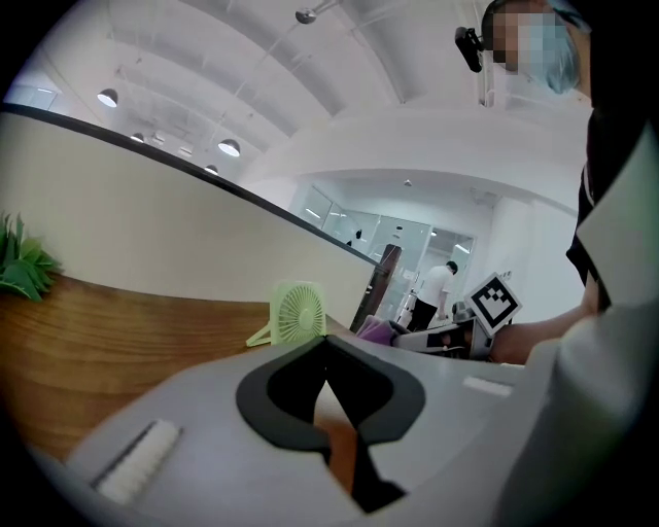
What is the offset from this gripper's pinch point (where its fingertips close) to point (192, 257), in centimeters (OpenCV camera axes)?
(-29.0, -6.1, 15.6)

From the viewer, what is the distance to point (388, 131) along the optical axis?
1.777 meters

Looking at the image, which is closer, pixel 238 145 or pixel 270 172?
pixel 238 145

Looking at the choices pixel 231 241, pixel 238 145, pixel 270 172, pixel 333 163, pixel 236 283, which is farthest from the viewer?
pixel 270 172

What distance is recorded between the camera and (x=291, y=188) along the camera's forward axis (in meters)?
3.162

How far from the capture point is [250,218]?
0.343 m

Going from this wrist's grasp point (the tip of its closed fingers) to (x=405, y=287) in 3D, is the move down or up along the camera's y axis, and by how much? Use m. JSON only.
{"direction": "down", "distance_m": 0.537}

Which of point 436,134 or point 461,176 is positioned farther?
point 436,134

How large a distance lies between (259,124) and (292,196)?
2.289 metres

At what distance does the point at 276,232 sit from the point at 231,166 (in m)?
5.766

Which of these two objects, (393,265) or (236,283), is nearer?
(236,283)

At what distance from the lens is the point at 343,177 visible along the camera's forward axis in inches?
98.80

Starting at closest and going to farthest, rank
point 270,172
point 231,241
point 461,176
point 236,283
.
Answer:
point 231,241 → point 236,283 → point 461,176 → point 270,172

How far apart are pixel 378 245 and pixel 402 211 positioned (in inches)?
39.04

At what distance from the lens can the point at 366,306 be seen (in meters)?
1.409

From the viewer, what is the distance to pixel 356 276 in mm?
852

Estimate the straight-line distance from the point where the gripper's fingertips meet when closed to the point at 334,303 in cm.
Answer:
65.6

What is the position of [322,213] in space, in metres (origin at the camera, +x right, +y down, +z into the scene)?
(-0.104, -1.287, 4.061)

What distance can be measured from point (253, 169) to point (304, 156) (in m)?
2.594

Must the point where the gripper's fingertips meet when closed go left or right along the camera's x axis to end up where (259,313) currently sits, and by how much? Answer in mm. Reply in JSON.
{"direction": "left", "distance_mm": 179}

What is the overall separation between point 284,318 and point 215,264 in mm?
223

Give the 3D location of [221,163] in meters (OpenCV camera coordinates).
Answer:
(-3.414, -3.211, 3.992)

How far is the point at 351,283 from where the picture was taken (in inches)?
32.68

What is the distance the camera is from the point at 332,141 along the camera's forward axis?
2478mm

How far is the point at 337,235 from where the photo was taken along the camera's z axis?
175.24 inches

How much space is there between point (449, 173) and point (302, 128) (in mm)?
3628

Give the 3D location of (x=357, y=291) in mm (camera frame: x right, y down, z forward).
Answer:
(190, 187, 926)
